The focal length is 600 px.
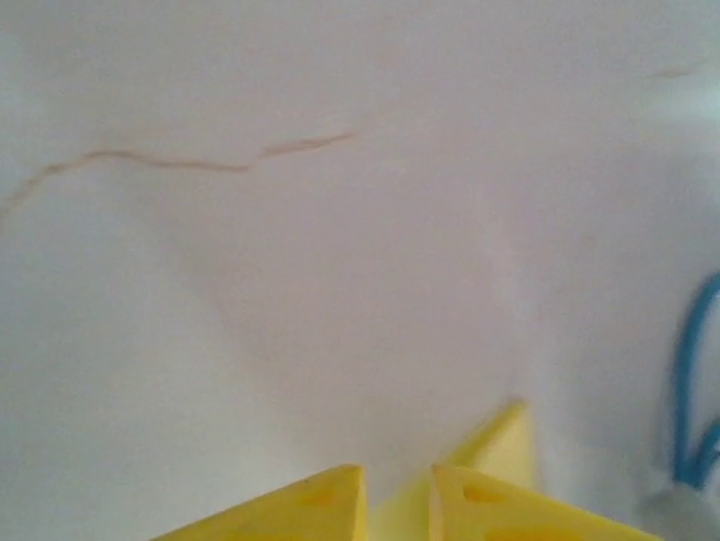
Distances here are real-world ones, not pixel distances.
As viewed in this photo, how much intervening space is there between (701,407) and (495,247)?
21.8cm

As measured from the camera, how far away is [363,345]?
0.158 m

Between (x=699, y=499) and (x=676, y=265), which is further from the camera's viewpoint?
(x=676, y=265)

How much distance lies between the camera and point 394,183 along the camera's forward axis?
159 millimetres

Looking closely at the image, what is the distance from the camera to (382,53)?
15.2 cm

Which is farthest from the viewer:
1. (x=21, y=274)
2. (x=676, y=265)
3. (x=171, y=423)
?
(x=676, y=265)

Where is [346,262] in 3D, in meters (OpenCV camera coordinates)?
(-0.003, -0.002, 0.151)

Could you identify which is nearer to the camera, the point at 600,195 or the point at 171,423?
the point at 171,423

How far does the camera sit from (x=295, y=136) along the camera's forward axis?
0.138 m

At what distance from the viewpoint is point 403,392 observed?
17.0 centimetres

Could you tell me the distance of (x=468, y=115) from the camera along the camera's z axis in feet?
0.574

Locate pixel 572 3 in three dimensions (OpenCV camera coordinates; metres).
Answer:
(0.075, -0.094, 0.204)

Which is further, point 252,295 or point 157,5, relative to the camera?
point 252,295

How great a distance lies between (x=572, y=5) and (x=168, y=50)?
151 mm

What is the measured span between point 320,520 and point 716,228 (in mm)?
319

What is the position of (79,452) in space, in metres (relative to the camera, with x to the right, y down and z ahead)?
(-0.053, 0.035, 0.114)

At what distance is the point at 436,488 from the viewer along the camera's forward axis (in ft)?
0.266

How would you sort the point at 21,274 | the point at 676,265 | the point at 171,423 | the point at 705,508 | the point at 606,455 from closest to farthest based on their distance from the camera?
the point at 21,274, the point at 171,423, the point at 705,508, the point at 606,455, the point at 676,265

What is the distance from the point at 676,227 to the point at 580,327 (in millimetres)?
95

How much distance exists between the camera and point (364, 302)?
0.157 metres

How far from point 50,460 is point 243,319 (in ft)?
0.149

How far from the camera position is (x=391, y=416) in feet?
0.550

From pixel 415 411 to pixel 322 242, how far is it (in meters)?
0.062
